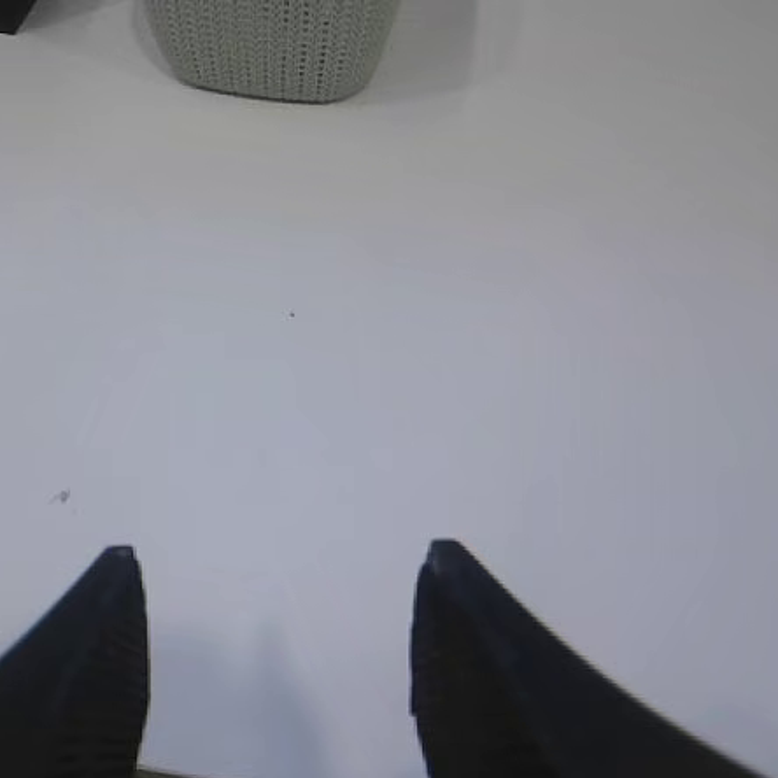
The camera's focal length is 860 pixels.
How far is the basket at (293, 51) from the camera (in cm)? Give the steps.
Real size ~ 12.4 cm
Edge pixels: (163, 51), (381, 51)
Apparent size = 381 - 163 = 218 px
Distance = focal length * real size / apparent size = 860 * 12.4 / 218 = 48.9 cm
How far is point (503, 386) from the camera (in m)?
0.394
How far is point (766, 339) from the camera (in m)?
0.413
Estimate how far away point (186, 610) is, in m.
0.330
